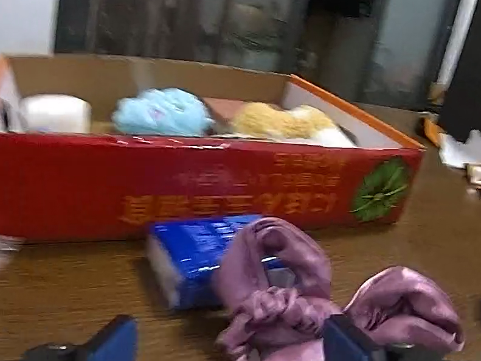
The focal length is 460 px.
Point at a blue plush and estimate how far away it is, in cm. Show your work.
Location: (160, 112)
Edges: (116, 110), (207, 113)
Size in the image = sqrt((207 - 116)^2 + (113 - 110)^2) = 91 px
Physical size: about 8.7 cm
Distance = focal length * physical size / size in the image = 460 * 8.7 / 91 = 44.0 cm
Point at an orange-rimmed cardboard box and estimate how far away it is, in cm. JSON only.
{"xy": [99, 183], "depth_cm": 24.8}
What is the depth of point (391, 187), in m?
0.35
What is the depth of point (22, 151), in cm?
22.0
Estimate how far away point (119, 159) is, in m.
0.25
